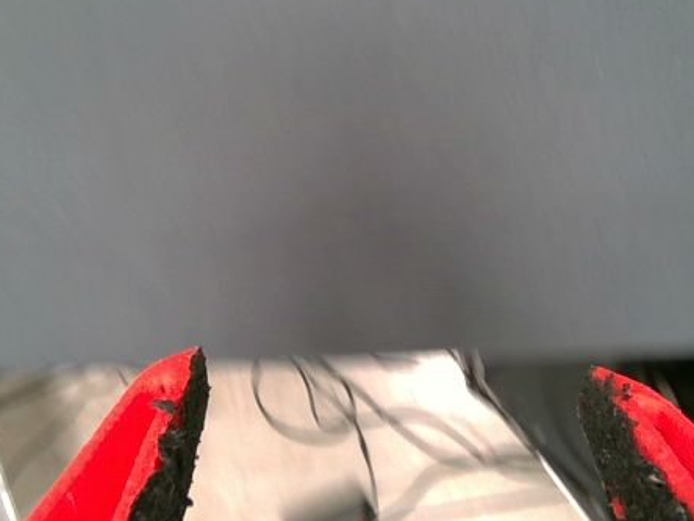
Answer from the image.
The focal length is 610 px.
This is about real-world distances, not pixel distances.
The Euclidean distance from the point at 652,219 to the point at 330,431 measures 132.2 centimetres.
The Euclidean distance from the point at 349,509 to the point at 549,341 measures 142.0 centimetres.
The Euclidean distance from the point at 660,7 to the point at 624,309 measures 10.7 centimetres.
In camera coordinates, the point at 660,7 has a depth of 19.6 centimetres.
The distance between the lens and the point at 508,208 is 22.3 centimetres.
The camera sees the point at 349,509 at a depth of 152.9 centimetres.
